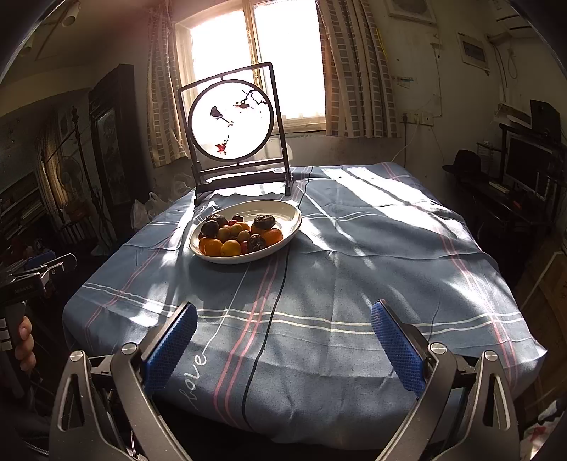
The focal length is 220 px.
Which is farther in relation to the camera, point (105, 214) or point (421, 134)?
point (105, 214)

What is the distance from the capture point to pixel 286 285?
1.117 feet

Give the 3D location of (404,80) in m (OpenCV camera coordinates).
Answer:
(0.748, -1.005, 0.926)

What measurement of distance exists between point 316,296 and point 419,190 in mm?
484

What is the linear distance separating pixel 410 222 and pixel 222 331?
1.390 feet

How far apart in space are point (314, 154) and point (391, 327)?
1355mm

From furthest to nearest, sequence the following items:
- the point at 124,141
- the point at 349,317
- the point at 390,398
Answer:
1. the point at 124,141
2. the point at 349,317
3. the point at 390,398

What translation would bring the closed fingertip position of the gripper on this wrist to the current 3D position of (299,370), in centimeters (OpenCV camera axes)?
(1.4, 10.2, 7.7)

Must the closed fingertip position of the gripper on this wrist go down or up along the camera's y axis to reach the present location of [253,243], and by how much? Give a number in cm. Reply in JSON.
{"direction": "up", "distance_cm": 3.3}

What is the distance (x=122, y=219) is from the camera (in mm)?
1686

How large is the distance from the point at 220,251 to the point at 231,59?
1.48 meters

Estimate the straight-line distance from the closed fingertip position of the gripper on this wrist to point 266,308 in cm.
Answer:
18.3

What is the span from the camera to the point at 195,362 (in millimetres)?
222

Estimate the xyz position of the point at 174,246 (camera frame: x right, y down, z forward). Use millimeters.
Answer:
(-281, 13, 508)

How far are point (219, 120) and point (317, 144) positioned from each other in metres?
0.77

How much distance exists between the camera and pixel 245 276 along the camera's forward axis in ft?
1.23

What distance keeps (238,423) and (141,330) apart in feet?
0.66

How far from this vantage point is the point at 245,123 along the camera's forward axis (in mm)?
661

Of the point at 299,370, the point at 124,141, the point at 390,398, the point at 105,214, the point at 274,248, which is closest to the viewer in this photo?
the point at 390,398

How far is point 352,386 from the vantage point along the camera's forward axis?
178 millimetres

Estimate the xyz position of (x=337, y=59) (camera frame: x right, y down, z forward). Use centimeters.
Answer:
(28.3, -97.5, 83.7)

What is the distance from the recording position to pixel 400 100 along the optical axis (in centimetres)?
100.8

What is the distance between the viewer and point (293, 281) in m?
0.34

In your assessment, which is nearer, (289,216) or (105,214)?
(289,216)

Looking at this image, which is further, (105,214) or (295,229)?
(105,214)

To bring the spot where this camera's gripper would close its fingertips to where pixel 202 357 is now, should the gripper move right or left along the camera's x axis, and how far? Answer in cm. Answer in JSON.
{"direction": "left", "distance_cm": 10.3}

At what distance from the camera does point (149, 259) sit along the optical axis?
47.5 cm
